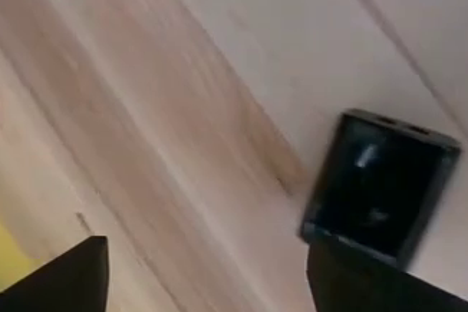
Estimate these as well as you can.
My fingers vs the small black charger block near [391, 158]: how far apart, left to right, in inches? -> 1.8 inches to the right
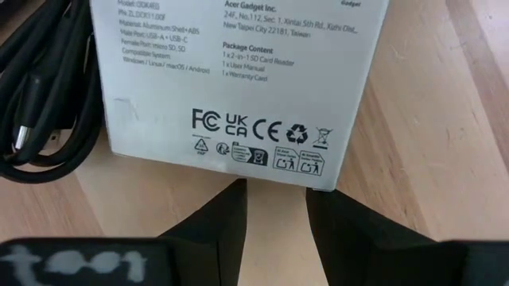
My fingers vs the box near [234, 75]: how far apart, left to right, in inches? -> 0.7 inches to the left
